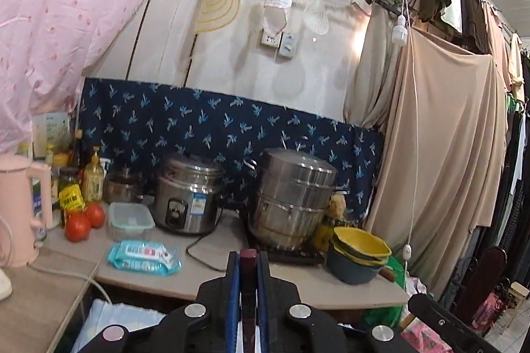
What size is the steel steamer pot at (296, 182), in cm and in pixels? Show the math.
True span ≈ 34.0 cm
Edge pixels: (286, 250), (292, 150)
Apparent span = sqrt((292 - 286)^2 + (250 - 150)^2) = 100 px
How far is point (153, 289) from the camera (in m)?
0.61
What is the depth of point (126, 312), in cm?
51.6
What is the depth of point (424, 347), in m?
0.76
